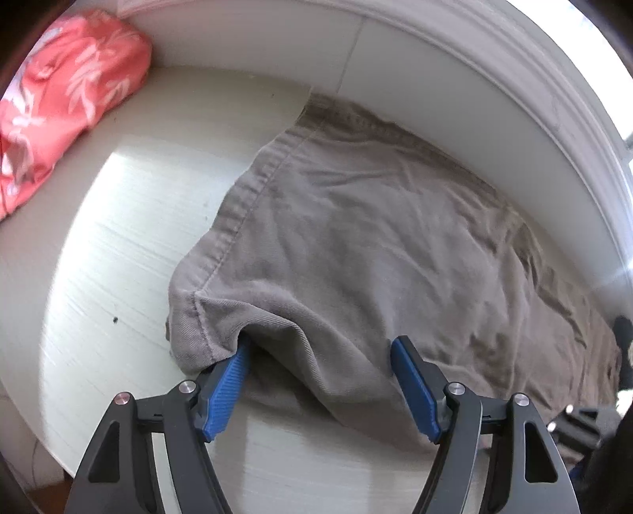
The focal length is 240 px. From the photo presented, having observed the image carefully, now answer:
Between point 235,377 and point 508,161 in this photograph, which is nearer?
point 235,377

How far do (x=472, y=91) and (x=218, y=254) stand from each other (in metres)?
0.281

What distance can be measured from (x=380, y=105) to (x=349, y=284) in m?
0.220

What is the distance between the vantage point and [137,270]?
5.71 inches

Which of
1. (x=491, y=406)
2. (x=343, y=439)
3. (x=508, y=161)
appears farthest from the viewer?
(x=508, y=161)

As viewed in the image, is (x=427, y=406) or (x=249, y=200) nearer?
(x=427, y=406)

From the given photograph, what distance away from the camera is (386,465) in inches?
4.91

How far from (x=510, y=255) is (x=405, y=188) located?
13.2 cm

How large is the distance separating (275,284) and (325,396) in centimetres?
6.8

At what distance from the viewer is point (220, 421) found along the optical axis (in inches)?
2.75

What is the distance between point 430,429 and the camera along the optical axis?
0.062 metres

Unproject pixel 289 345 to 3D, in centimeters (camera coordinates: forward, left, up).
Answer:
(11.2, 1.3, -3.6)

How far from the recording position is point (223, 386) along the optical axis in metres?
0.079

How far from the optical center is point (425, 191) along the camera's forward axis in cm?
20.6

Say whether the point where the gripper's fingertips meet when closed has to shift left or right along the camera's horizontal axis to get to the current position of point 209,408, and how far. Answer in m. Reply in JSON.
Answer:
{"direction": "left", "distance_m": 0.036}

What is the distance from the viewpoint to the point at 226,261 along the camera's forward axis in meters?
0.134

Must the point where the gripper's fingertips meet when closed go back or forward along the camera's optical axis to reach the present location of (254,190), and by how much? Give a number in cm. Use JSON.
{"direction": "forward", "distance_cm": 3.1}

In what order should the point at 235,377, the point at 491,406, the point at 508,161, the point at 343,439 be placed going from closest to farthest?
the point at 491,406
the point at 235,377
the point at 343,439
the point at 508,161

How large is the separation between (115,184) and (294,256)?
0.192m

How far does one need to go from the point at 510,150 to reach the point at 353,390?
1.016 ft

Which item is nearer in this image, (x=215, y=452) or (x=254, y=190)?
(x=215, y=452)

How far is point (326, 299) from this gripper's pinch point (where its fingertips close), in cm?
2.3

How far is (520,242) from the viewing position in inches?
8.07

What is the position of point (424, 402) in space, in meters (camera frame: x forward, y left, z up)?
(0.074, -0.040, -0.049)

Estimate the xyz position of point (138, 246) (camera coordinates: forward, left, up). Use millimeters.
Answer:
(151, 138, 18)

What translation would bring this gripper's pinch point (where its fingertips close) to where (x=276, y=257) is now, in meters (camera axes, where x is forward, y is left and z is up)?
(0.015, 0.024, 0.042)

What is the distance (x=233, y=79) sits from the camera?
0.235m
